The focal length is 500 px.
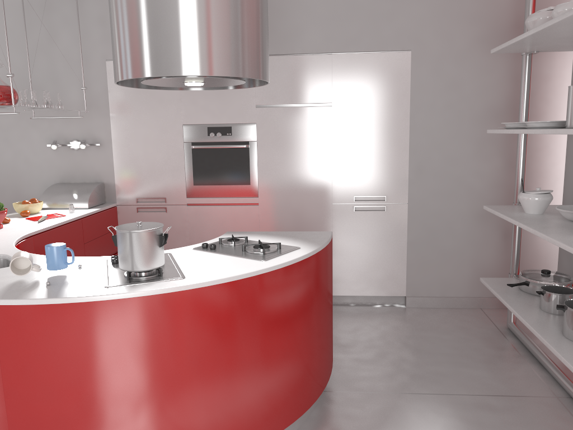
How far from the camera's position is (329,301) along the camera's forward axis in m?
2.69

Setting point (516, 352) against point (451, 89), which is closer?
point (516, 352)

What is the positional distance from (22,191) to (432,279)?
3.51 m

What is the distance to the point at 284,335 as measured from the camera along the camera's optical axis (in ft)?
7.27

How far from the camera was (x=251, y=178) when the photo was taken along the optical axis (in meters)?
4.03

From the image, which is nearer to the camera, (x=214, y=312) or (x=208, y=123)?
(x=214, y=312)

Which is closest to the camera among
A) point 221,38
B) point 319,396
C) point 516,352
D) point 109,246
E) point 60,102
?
point 221,38

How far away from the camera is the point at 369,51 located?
149 inches

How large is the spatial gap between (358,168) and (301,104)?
676 mm

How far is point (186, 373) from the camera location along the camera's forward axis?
1926 mm

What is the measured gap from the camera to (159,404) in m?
1.90

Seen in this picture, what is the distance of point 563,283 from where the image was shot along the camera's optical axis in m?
3.01

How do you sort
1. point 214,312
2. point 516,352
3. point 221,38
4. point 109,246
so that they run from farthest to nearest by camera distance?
point 109,246, point 516,352, point 214,312, point 221,38

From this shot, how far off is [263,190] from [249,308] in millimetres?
2069

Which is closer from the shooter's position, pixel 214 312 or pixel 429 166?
pixel 214 312

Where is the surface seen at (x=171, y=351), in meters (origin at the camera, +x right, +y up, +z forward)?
(-0.44, -0.52, 1.89)

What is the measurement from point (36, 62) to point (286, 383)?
3.35 metres

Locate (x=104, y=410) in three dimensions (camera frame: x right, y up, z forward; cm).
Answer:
(-67, -72, 184)

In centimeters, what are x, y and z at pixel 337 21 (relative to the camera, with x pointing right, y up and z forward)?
(39, 147, 377)

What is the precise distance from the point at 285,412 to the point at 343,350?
110 centimetres

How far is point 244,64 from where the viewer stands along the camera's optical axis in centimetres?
190

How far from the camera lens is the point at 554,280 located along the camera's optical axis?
9.96ft

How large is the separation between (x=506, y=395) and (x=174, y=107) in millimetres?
3072
